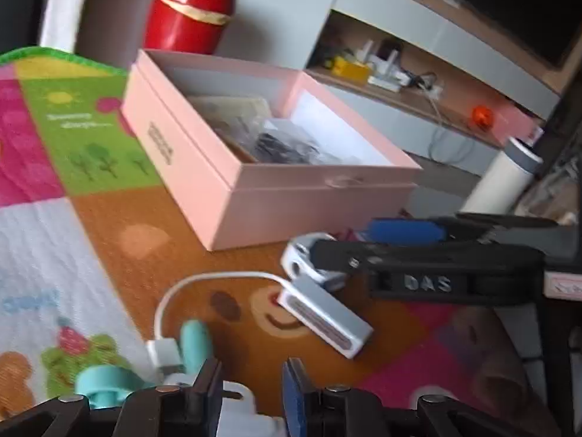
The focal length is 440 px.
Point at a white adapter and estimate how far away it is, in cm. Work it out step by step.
Position in the image: (306, 300)
Opposite edges: (288, 286), (362, 345)
Apparent size = sqrt((362 - 288)^2 + (345 - 286)^2) = 95 px
Physical size ≈ 5.8 cm
Distance from the camera = focal length * physical size / apparent size = 440 * 5.8 / 95 = 26.9 cm
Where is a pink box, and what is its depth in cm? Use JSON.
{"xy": [234, 203], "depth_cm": 27.5}
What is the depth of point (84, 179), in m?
0.307
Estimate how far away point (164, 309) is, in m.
0.248
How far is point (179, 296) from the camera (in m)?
0.260
